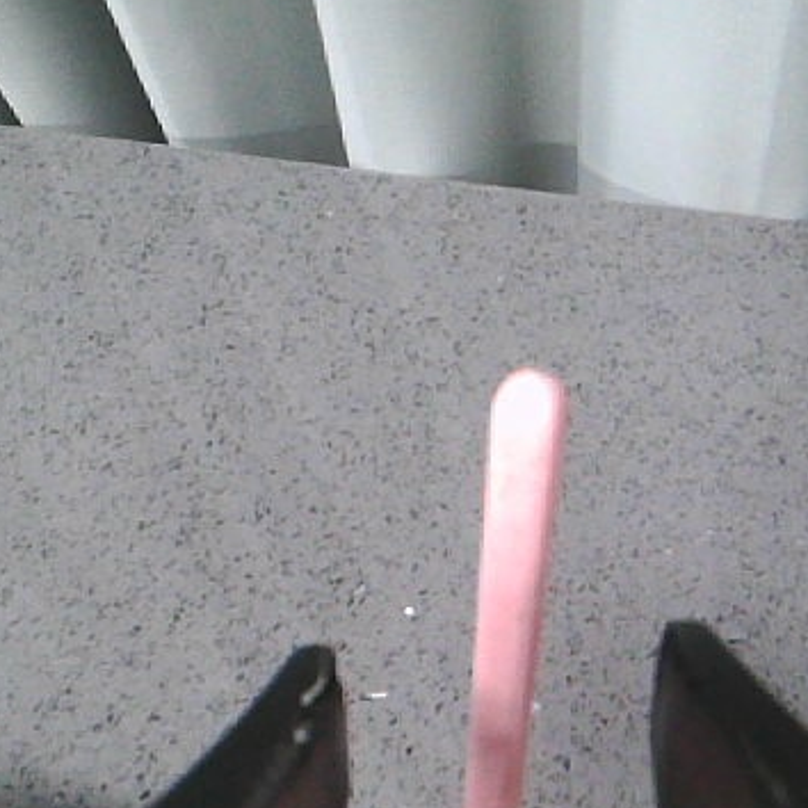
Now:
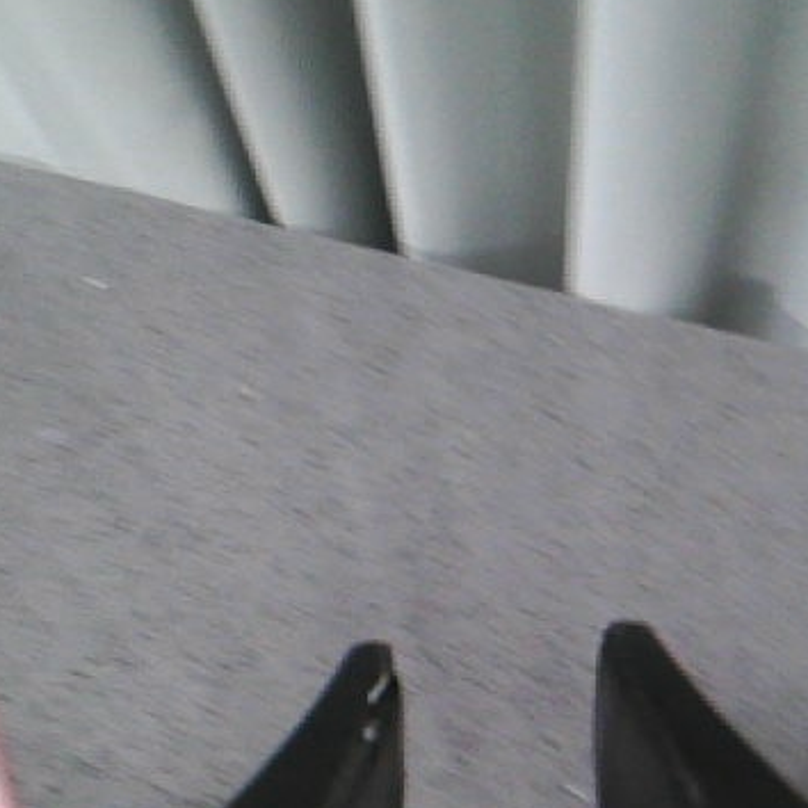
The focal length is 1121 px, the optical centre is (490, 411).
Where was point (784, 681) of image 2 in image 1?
[591, 547]
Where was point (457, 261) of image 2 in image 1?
[222, 143]
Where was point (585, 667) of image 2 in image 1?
[381, 561]
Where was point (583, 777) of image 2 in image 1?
[379, 677]
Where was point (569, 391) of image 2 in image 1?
[351, 269]
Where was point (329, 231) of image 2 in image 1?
[77, 126]
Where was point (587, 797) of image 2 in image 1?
[384, 698]
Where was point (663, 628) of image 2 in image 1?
[460, 508]
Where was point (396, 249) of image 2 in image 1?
[156, 139]
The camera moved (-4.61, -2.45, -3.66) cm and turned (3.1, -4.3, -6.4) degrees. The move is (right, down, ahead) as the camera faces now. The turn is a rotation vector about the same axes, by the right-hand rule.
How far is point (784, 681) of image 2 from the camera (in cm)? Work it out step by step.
Match in image 1: (591, 547)
Lens distortion: small
With the camera's turn undone = (591, 547) rotated by (-3.1, 4.3, 6.4) degrees = (658, 626)
Parallax in x = 658 - 784 = -126 px
Pixels from centre = 658 - 490 = 168 px
Depth = (focal length × move right - pixels from centre × move ahead) / parallax = (1121 × (-4.61) - 168 × (-3.66)) / (-126) = (-5167.81 - (-614.88)) / (-126) = -4552.93 / (-126) = 36.1 cm
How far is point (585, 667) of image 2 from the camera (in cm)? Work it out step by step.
Match in image 1: (381, 561)
Lens distortion: small
With the camera's turn undone = (381, 561) rotated by (-3.1, 4.3, 6.4) degrees = (445, 614)
Parallax in x = 445 - 585 = -140 px
Pixels from centre = 445 - 490 = -45 px
Depth = (focal length × move right - pixels from centre × move ahead) / parallax = (1121 × (-4.61) - (-45) × (-3.66)) / (-140) = (-5167.81 - 164.7) / (-140) = -5332.51 / (-140) = 38.1 cm
